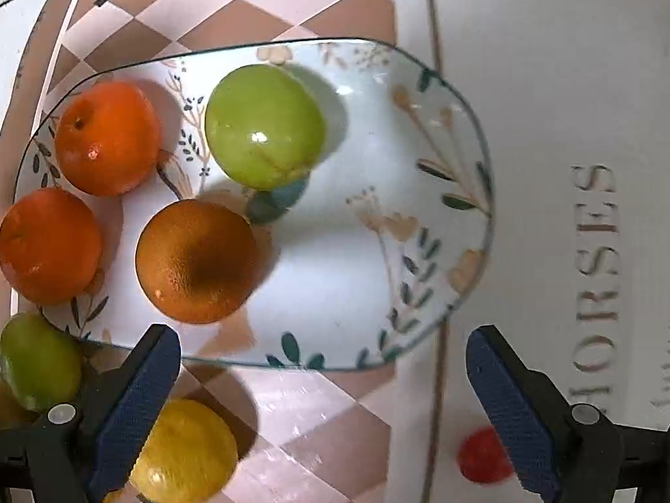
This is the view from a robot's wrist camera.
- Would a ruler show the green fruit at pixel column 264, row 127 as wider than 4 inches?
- no
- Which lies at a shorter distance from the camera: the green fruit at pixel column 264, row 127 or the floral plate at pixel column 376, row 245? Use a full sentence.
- Between the green fruit at pixel column 264, row 127 and the floral plate at pixel column 376, row 245, the one that comes first in depth is the green fruit.
